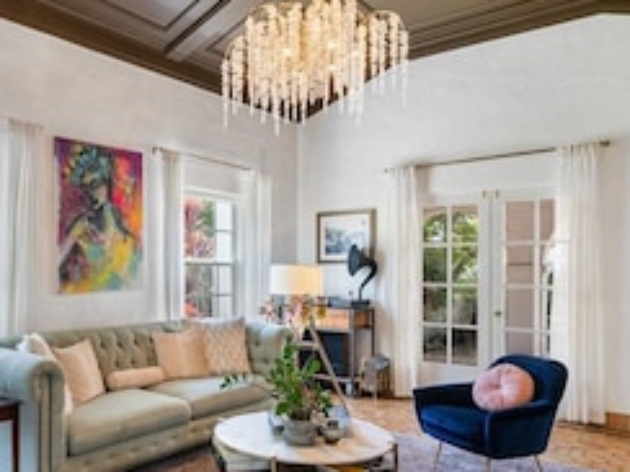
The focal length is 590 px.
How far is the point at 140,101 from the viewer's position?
502 centimetres

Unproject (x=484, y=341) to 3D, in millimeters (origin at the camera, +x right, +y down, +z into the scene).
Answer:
(1464, 1037, 6031)

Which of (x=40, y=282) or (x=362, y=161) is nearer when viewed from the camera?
(x=40, y=282)

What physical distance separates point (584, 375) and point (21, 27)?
5220 mm

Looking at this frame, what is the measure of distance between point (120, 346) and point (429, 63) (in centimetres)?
412

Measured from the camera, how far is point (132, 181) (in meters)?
4.88

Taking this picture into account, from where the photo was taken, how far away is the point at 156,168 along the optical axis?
5079 mm

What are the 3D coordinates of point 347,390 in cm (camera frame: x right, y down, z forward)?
(24, 163, 621)

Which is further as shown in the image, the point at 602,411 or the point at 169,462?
the point at 602,411

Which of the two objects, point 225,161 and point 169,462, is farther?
point 225,161

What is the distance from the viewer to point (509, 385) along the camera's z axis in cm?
404

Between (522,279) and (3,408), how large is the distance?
4.72 meters

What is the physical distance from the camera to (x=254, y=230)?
21.1 ft

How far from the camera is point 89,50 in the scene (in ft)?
14.8

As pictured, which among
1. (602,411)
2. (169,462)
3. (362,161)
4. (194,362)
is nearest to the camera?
(169,462)

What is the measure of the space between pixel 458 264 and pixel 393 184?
1.01 meters

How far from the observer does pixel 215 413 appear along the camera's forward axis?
4.08 meters

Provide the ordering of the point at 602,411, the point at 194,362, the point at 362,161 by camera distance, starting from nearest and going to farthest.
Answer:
1. the point at 194,362
2. the point at 602,411
3. the point at 362,161

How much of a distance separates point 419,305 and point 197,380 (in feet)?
8.79

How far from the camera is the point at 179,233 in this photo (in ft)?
17.1

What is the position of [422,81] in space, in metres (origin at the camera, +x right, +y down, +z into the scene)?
(0.91, -1.48, 6.36)

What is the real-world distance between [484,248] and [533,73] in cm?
159

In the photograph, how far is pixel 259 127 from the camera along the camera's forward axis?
646 cm
